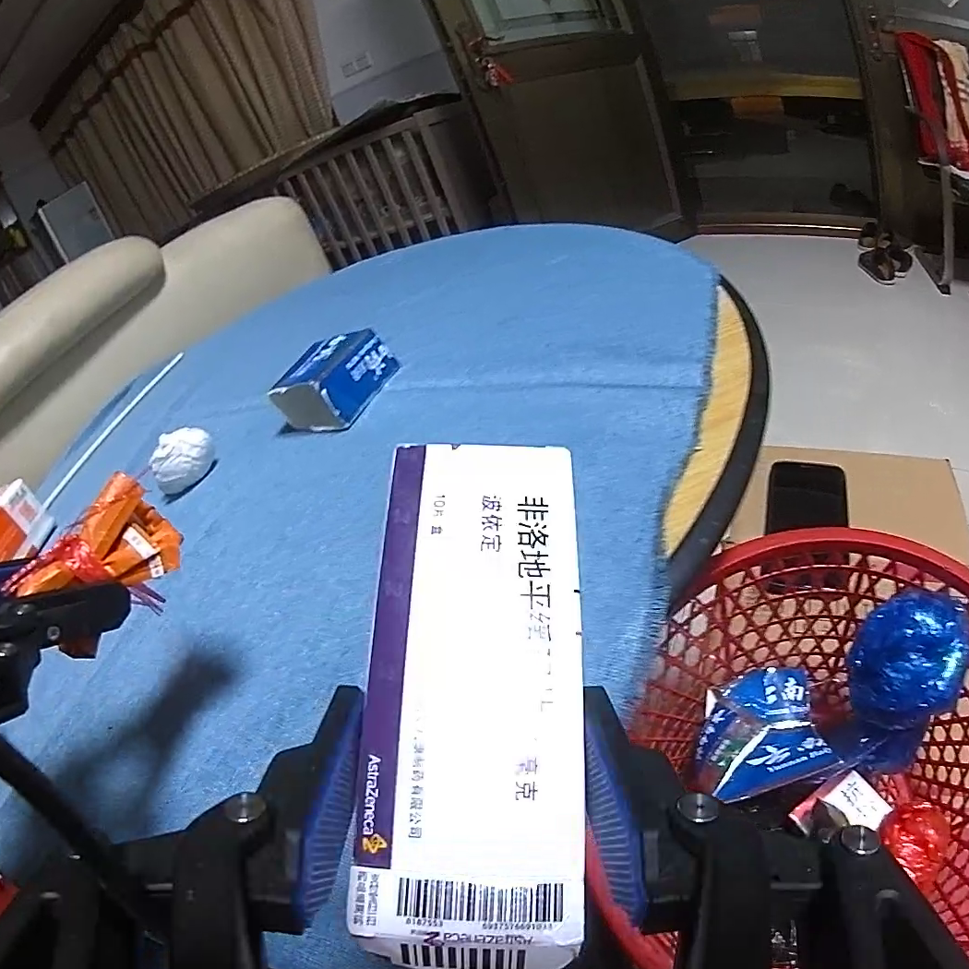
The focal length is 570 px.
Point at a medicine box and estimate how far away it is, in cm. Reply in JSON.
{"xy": [482, 685], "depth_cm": 11.0}
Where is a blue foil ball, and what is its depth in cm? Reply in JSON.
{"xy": [911, 652], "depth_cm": 19.7}
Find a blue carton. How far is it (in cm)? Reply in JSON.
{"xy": [772, 745], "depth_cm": 25.5}
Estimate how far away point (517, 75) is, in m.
1.420
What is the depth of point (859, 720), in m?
0.224
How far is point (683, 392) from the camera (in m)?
0.295
